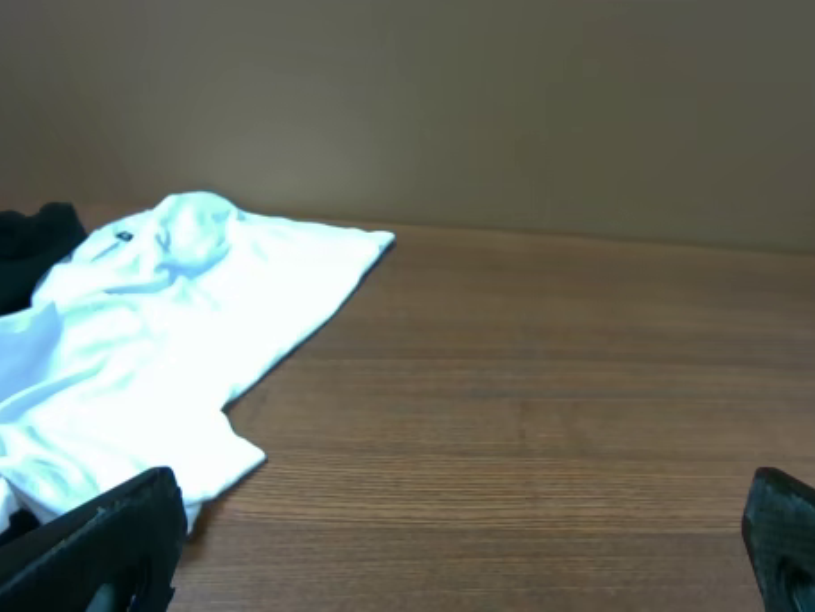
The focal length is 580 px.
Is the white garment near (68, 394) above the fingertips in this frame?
Yes.
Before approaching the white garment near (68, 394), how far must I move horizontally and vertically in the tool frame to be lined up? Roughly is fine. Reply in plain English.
It's 23 centimeters left and 13 centimeters down in the gripper's frame.
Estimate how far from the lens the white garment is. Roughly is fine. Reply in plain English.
Estimated at 34 centimeters.
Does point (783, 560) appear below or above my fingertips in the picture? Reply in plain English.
In the picture, point (783, 560) is below the fingertips.
